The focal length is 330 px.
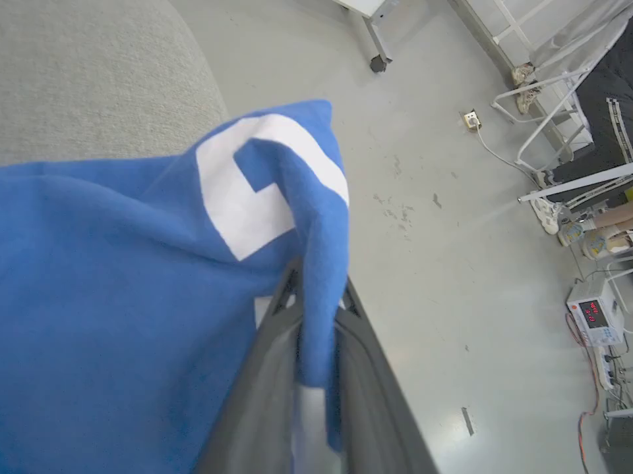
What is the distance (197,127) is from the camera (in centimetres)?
23.9

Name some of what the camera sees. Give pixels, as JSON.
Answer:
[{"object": "floor", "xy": [442, 231]}, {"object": "garment", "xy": [46, 295]}]

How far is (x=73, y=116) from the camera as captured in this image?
0.586 feet

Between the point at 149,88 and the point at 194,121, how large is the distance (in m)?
0.037

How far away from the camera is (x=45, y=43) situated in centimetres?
18.5

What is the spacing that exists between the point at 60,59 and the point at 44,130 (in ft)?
0.187

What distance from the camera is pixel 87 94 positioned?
7.49 inches

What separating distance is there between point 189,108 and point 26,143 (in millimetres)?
112

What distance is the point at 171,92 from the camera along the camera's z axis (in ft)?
0.779

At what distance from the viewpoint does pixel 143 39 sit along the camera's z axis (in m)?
0.244

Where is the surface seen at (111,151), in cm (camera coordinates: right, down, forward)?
(-12.0, -5.0, 18.6)

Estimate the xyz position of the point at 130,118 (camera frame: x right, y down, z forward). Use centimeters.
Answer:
(-12.0, -7.7, 20.5)

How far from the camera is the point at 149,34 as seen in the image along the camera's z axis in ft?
0.818

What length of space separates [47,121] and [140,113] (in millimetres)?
55

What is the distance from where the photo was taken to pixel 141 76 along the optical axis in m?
0.226
